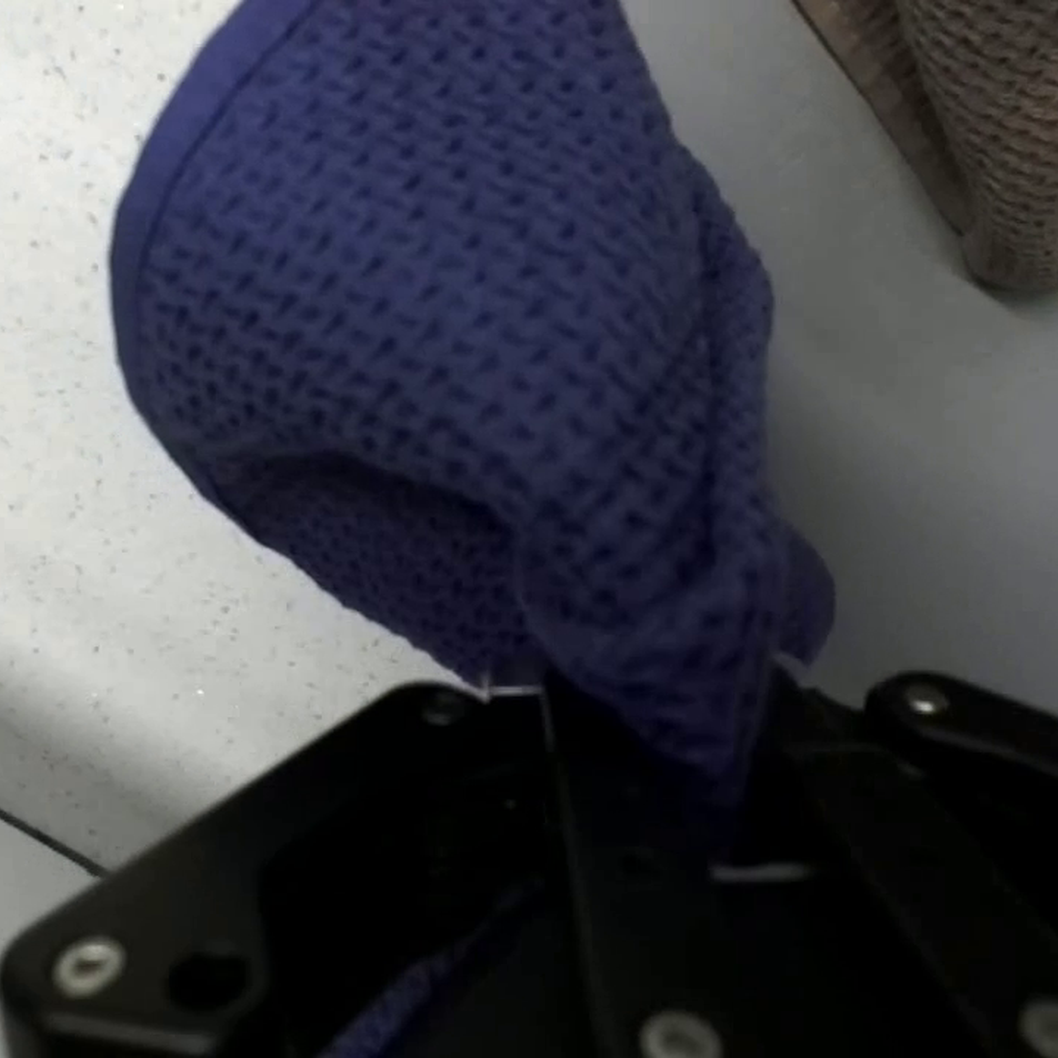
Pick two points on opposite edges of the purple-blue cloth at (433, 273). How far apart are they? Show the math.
True size ≈ 7.9 cm
Opposite edges: (166, 106), (768, 483)
Size in pixels = √((768 - 166)² + (483 - 106)²) = 710 px
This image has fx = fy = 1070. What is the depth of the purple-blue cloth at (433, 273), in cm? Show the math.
Distance from the camera = focal length × true size / size in pixels = 1070 × 7.9 / 710 = 11.9 cm
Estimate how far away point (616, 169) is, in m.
0.117
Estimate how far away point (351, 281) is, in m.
0.112
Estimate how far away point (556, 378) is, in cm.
10.8
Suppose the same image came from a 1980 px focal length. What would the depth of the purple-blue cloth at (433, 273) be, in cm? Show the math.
Distance from the camera = focal length × true size / size in pixels = 1980 × 7.9 / 710 = 22.0 cm
